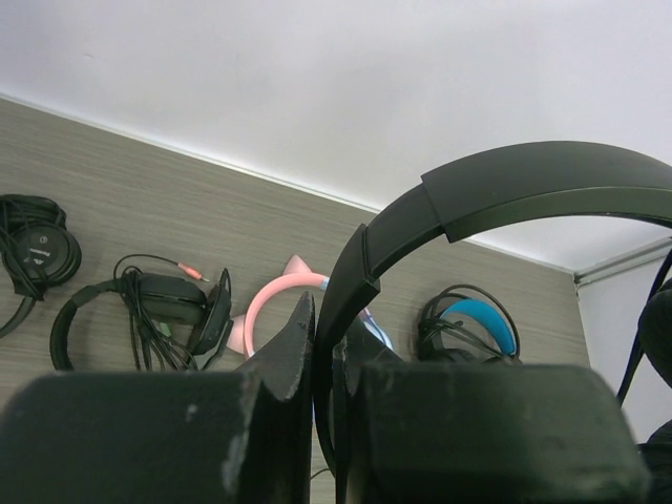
Looking at this photo, what's the depth of the spot at (621, 39)?

17.0 in

Looking at this photo, what's the depth of the spot at (515, 201)?

2.9 in

Depth-wise, the spot at (162, 223) or the spot at (591, 227): which comes first?

the spot at (162, 223)

Give me the range from the camera to the spot at (213, 263).

22.4 in

how far apart the spot at (621, 39) and the spot at (95, 215)

25.4 in

Estimate depth: the spot at (414, 342).

25.8 in

At what distance from the camera does the spot at (95, 215) appear?

20.7 in

